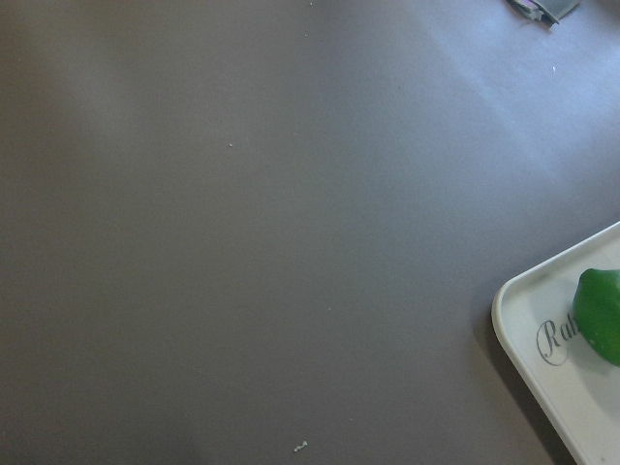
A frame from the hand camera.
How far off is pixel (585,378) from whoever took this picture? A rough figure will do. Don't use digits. Thirty centimetres
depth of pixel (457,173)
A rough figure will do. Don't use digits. Thirty-six centimetres
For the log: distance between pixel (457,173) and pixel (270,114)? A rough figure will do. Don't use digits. Fifteen centimetres
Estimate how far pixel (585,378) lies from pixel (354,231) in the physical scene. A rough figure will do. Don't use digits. Eighteen centimetres
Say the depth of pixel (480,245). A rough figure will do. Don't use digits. Thirty-three centimetres
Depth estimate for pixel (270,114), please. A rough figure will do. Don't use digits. Thirty-four centimetres
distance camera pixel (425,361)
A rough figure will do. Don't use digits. Twenty-eight centimetres
